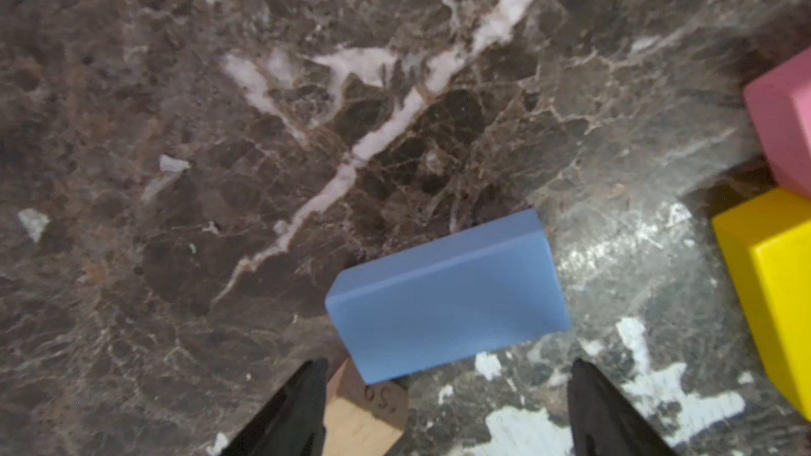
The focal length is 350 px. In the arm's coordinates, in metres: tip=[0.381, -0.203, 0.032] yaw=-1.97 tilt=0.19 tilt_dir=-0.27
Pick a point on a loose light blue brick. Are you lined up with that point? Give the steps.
Loose light blue brick: pixel (445, 298)
Going straight down, the gripper lands at: (447, 370)
Gap right in the image ≈ 0.001 m
Gap up in the image ≈ 0.022 m
Image right, in the arm's axes = (cos(yaw), sin(yaw)) = (cos(-1.97), sin(-1.97)) = (-0.389, -0.921)
Image up, in the arm's axes = (-sin(yaw), cos(yaw)) = (0.921, -0.389)
Move = gap right · image right + gap up · image up = 0.001 · (-0.389, -0.921) + 0.022 · (0.921, -0.389) = (0.020, -0.009) m
Target = tip + move = (0.381, -0.203) + (0.020, -0.009) = (0.401, -0.212) m
Distance to move = √(0.020² + (-0.009)²) = 0.022 m
Lined up (within 0.02 m)? 0.022 ≥ 0.02, so no
